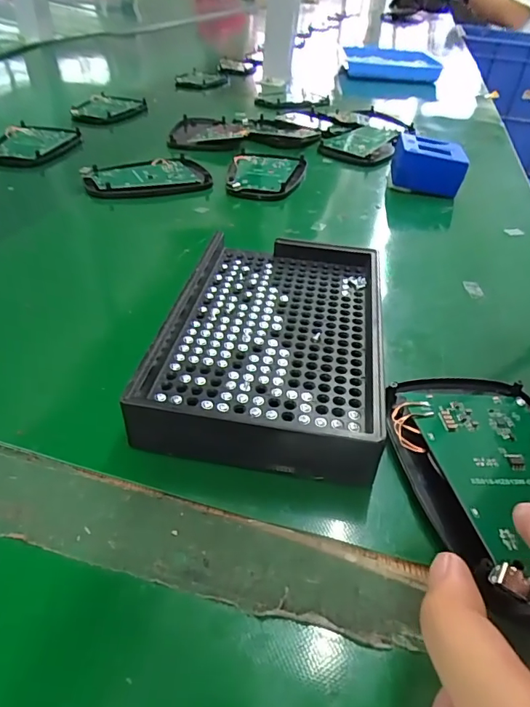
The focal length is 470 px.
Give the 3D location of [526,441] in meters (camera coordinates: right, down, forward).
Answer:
(0.098, 0.033, 0.177)

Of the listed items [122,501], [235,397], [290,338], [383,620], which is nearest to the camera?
[383,620]

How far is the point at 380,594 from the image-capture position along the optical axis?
5.42 inches

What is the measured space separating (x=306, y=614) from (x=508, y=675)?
0.061 meters

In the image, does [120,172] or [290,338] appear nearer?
[290,338]

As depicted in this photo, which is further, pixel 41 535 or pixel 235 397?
pixel 235 397

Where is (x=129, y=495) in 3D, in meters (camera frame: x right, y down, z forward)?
(-0.046, 0.048, 0.160)

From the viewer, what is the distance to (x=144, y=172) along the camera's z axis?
1.243 feet

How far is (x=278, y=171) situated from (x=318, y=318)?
0.229m

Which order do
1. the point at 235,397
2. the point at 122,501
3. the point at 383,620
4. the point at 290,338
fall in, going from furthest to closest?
the point at 290,338 → the point at 235,397 → the point at 122,501 → the point at 383,620

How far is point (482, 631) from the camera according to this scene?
89 mm

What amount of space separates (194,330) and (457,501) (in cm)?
12.4

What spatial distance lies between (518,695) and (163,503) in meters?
0.111

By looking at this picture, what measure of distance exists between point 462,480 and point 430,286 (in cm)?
14.6

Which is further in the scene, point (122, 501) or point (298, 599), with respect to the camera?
point (122, 501)

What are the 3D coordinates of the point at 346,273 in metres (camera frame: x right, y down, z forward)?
(0.044, -0.043, 0.253)

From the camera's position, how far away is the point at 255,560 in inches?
5.66

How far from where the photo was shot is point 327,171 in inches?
17.16

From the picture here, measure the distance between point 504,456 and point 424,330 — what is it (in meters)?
0.088

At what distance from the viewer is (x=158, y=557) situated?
14.3cm

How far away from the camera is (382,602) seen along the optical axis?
0.136 meters

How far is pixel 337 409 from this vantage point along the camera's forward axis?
175mm

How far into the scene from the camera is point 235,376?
0.616 ft
